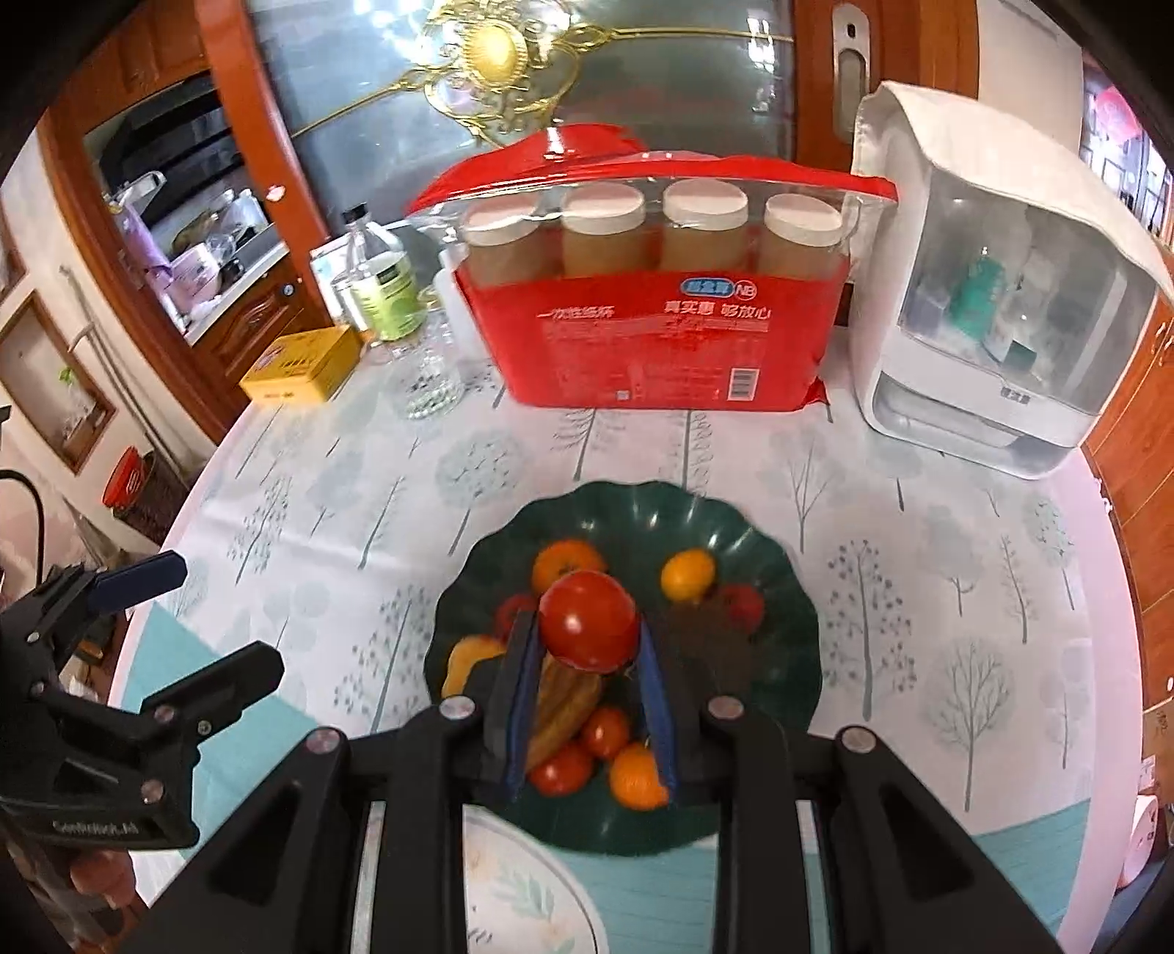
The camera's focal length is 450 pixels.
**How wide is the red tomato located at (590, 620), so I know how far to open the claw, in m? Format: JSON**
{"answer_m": 0.026}

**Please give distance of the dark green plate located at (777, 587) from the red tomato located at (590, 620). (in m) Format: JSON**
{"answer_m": 0.193}

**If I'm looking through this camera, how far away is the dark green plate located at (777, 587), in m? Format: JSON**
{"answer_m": 0.261}

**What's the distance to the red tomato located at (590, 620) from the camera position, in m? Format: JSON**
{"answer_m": 0.110}

